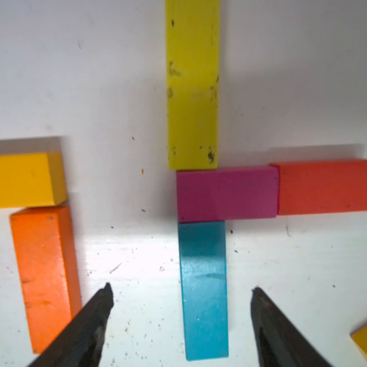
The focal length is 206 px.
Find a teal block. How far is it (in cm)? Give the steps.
Location: (204, 286)
Opposite edges: (181, 292), (227, 290)
Span in the image = √((227 − 181)² + (292 − 290)²) = 46 px
True span ≈ 2.9 cm
Distance = focal length × true span / span in the image = 206 × 2.9 / 46 = 13.0 cm
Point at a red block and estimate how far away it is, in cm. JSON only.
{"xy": [326, 187], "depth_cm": 12.2}
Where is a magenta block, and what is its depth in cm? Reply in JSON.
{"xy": [227, 194], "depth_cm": 12.2}
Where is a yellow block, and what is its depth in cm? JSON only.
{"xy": [193, 82], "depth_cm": 11.2}
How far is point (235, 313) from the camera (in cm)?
15.0
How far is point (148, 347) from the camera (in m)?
0.152
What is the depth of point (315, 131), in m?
0.131
